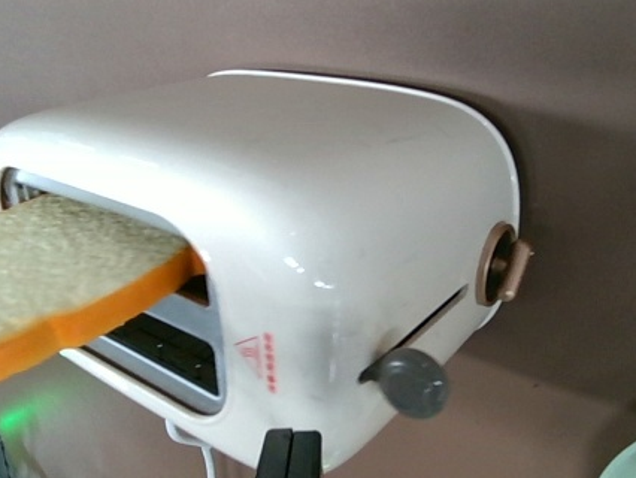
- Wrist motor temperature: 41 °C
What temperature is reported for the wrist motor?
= 41 °C
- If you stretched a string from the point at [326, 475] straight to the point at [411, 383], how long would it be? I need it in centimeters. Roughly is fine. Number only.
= 32
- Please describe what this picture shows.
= The picture shows a white toaster with a slice of bread in one of its slots, seen from a camera near a dark gripper.
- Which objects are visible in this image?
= A toaster, a bread slice, gripper tips and a cable
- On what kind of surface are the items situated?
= They are situated on a plain, brownish surface.
